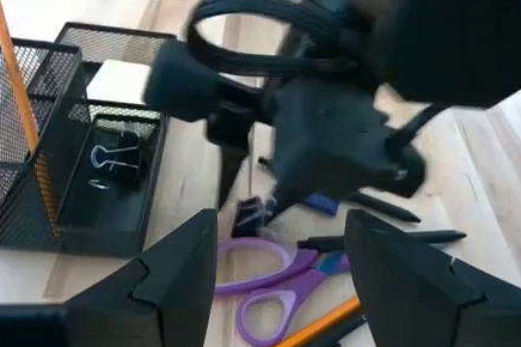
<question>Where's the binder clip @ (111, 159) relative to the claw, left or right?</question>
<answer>left</answer>
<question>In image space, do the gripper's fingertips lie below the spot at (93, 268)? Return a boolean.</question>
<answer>False.</answer>
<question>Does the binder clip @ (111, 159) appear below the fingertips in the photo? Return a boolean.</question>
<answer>False.</answer>
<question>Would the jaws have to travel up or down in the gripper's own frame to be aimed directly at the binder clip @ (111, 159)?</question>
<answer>The gripper should go down.</answer>
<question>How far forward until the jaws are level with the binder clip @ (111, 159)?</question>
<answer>Approx. 0.19 metres.</answer>
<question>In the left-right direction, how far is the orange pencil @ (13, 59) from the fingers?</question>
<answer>For the orange pencil @ (13, 59): 0.16 metres left.</answer>
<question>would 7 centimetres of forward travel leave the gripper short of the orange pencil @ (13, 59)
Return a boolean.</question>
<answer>true</answer>
